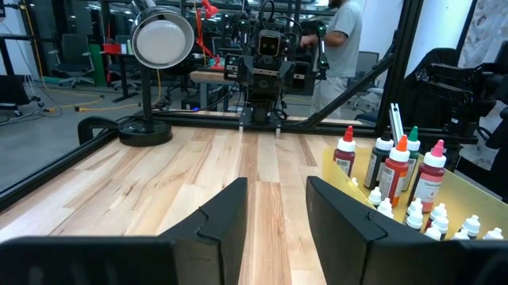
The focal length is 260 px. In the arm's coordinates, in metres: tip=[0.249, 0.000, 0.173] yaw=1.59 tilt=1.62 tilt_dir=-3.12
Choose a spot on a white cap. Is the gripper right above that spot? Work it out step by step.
White cap: pixel (490, 233)
Where the gripper would land: below the image
Error right in the image ≈ 0.289 m
Error up in the image ≈ 0.172 m
Image right, in the arm's axes = (cos(yaw), sin(yaw)) = (cos(1.59), sin(1.59)) = (-0.019, 1.000)
Image up, in the arm's axes = (-sin(yaw), cos(yaw)) = (-1.000, -0.019)
Move = error right · image right + error up · image up = 0.289 · (-0.019, 1.000) + 0.172 · (-1.000, -0.019) = (-0.177, 0.286) m
Target = tip + move = (0.249, 0.000) + (-0.177, 0.286) = (0.072, 0.286) m
Distance to move = √((-0.177)² + 0.286²) = 0.336 m
Lined up (within 0.02 m)? 0.336 ≥ 0.02, so no
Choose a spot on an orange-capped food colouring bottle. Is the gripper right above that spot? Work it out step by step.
Orange-capped food colouring bottle: pixel (395, 169)
Where the gripper would land: below the image
Error right in the image ≈ 0.217 m
Error up in the image ≈ 0.280 m
Image right, in the arm's axes = (cos(yaw), sin(yaw)) = (cos(1.59), sin(1.59)) = (-0.019, 1.000)
Image up, in the arm's axes = (-sin(yaw), cos(yaw)) = (-1.000, -0.019)
Move = error right · image right + error up · image up = 0.217 · (-0.019, 1.000) + 0.280 · (-1.000, -0.019) = (-0.284, 0.212) m
Target = tip + move = (0.249, 0.000) + (-0.284, 0.212) = (-0.035, 0.212) m
Distance to move = √((-0.284)² + 0.212²) = 0.354 m
Lined up (within 0.02 m)? 0.354 ≥ 0.02, so no
